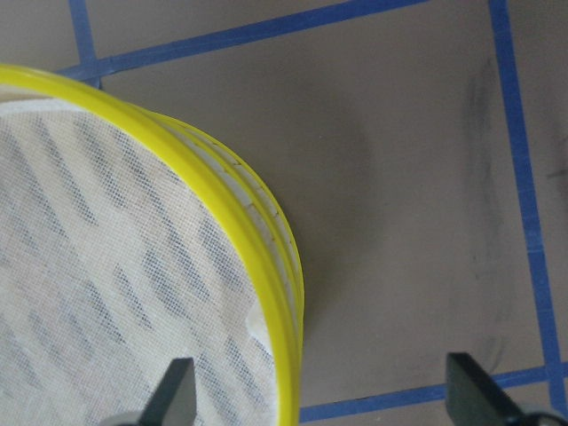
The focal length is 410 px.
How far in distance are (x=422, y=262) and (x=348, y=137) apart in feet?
0.29

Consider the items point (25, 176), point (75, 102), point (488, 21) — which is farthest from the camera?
point (488, 21)

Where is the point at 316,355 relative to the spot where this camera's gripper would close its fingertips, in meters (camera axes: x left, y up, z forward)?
(-0.006, -0.031, 0.097)

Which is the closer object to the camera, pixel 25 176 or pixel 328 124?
pixel 25 176

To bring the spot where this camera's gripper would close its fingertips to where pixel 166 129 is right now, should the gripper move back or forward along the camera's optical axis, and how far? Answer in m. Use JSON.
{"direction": "back", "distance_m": 0.027}

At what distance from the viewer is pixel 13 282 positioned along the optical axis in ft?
0.56

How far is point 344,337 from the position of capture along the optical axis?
255 mm

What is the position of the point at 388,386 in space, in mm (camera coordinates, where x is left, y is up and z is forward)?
(-62, -110, 256)

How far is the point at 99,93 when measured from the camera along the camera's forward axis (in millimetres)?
129

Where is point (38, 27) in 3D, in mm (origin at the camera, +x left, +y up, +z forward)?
(152, 111, 246)

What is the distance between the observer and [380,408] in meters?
0.26

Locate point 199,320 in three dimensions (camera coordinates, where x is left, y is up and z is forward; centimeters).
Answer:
(3.7, -4.6, 16.9)

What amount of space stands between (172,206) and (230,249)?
29mm

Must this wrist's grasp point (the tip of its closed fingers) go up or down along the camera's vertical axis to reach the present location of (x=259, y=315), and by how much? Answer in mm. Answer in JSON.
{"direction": "up", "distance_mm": 19}

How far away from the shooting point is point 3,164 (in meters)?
0.16

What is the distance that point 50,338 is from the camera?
17.4cm

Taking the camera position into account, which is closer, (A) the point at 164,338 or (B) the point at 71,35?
(A) the point at 164,338

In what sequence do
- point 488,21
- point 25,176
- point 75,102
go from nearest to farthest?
1. point 75,102
2. point 25,176
3. point 488,21

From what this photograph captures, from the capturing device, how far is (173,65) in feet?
0.80

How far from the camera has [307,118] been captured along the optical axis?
244 millimetres

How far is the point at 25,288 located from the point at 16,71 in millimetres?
92

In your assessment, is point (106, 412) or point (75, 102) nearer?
point (75, 102)

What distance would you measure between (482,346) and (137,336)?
0.659 feet

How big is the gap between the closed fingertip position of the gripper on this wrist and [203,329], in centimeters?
4.8

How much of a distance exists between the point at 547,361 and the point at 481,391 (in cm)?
17.3

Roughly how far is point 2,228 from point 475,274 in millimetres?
246

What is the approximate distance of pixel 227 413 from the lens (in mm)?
172
